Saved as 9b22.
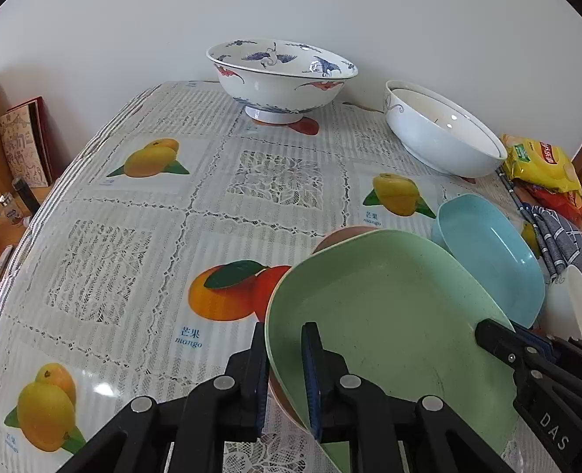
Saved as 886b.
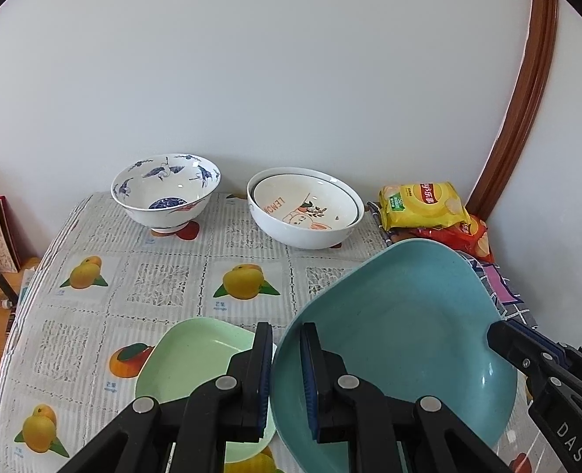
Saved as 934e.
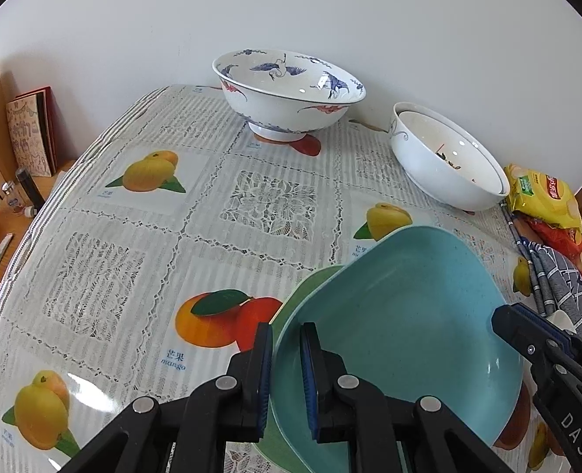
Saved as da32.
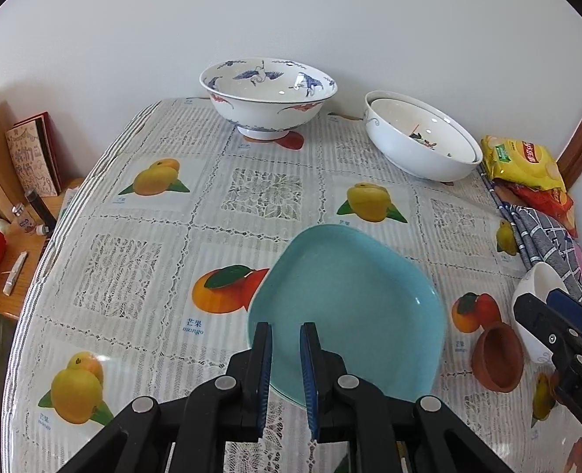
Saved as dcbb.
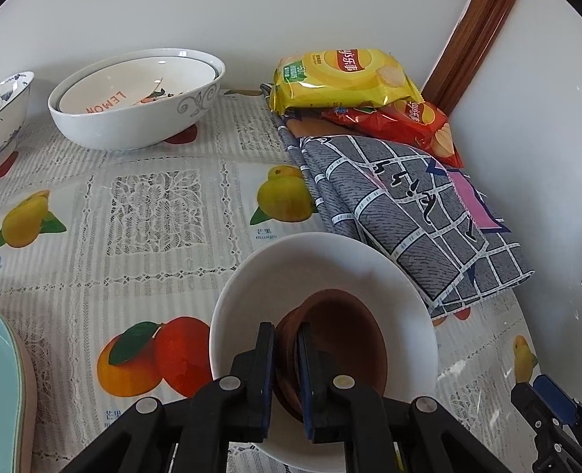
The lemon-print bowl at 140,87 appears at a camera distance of 27.3 cm.
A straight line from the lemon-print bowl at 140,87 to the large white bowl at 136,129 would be 14.9 cm long.
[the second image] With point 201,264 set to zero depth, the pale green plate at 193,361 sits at -12.0 cm.
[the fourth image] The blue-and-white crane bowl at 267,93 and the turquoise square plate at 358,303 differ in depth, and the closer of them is the turquoise square plate.
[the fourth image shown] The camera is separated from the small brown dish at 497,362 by 18.6 cm.
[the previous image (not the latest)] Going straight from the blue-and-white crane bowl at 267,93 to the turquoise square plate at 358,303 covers 34.8 cm.
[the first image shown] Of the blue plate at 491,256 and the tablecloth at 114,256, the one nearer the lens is the tablecloth.
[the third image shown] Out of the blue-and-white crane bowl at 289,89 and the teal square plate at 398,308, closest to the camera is the teal square plate.
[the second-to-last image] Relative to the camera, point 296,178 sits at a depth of 30.8 cm.
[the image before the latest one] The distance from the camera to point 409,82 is 39.5 cm.
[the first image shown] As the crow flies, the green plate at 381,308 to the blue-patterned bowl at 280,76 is 21.6 cm.
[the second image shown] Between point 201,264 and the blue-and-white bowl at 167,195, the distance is 17.4 cm.
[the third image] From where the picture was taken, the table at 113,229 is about 19.5 cm away.
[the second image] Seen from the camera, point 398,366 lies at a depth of 13.1 cm.
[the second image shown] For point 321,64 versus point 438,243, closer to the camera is point 438,243.
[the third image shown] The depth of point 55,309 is 14.2 cm.
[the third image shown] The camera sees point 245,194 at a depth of 24.7 cm.
